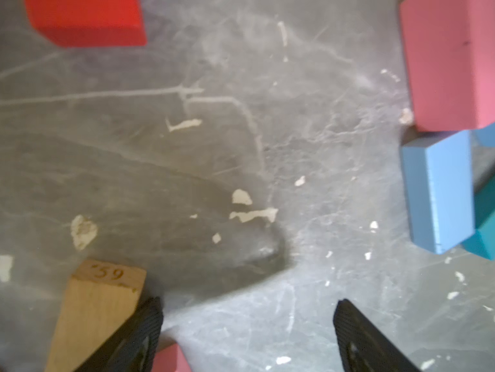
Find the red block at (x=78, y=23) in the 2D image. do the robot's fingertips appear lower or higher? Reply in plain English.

The robot's fingertips are lower in the 2D image.

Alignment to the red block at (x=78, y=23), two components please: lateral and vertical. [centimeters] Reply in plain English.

Approximately 4.9 cm to the left and 10.0 cm up.

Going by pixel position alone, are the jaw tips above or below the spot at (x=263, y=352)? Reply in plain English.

In the camera image, the jaw tips are above the spot at (x=263, y=352).

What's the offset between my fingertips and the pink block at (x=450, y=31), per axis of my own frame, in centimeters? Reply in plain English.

Looks like 8.6 cm to the right, 10.2 cm up and 4.6 cm forward.

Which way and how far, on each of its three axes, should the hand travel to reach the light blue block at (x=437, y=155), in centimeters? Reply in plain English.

Roughly 9.7 cm to the right, 5.2 cm up and 4.2 cm forward.

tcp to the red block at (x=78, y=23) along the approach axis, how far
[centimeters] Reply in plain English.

Around 1.5 cm to go.

